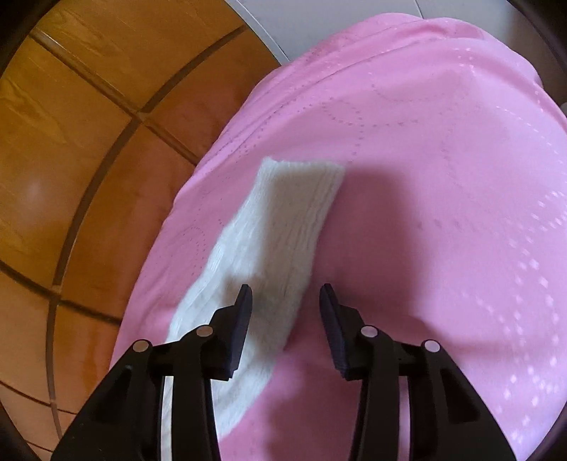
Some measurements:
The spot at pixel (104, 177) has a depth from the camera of 0.28 m.
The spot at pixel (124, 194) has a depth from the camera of 0.32 m.
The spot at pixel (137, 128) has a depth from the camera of 0.30 m.
